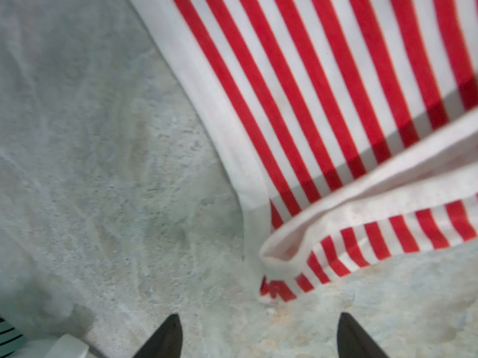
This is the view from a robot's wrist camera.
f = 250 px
how far left right up down to get on the striped cloth at (328, 57)
No need to be exact. Answer in a sentence.
To point right at the striped cloth at (328, 57), I need to shift 24 millimeters right and 86 millimeters up.
If I'm looking through this camera, how far away is the striped cloth at (328, 57)? No need to be exact. Answer in a sentence.
The estimated depth of the striped cloth at (328, 57) from the camera is 80 millimeters.
